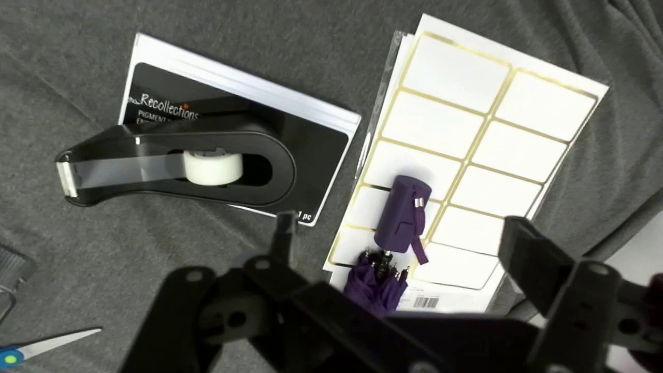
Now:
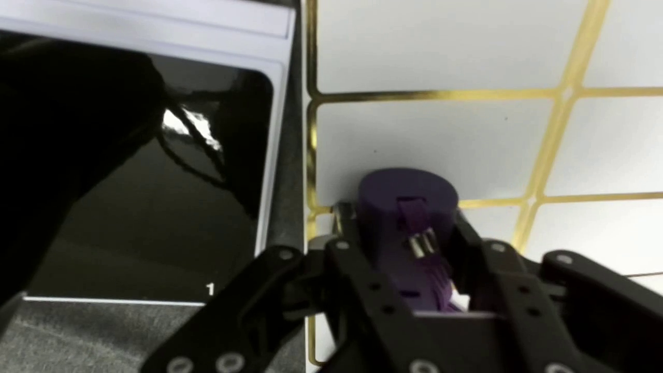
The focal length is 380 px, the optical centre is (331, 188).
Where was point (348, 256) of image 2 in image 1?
on the gripper
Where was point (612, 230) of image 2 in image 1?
[473, 224]
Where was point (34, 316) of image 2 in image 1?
[215, 218]
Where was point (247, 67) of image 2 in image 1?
[342, 131]
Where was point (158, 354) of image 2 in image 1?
on the gripper
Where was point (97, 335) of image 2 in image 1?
[237, 234]
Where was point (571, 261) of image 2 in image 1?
on the gripper
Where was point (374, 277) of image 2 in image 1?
on the gripper
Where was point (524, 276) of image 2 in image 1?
on the gripper
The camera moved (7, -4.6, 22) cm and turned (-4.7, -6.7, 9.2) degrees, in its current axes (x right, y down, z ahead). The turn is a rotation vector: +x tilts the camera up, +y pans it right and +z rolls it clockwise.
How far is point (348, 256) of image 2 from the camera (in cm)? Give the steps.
In image 1: it moves with the camera, so can't triangulate
Depth ≈ 11.9 cm
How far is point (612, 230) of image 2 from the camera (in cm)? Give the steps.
In image 1: (473, 224)
Lens distortion: small
With the camera's turn undone = (473, 224) rotated by (4.7, 6.7, -9.2) degrees = (527, 166)
Parallax in x = 527 - 612 = -85 px
Pixels from centre = 527 - 331 = 196 px
Depth = (focal length * move right - pixels from centre * move ahead) / parallax = (380 * 7 - 196 * 22) / (-85) = (2660 - 4312) / (-85) = -1652 / (-85) = 19.4 cm
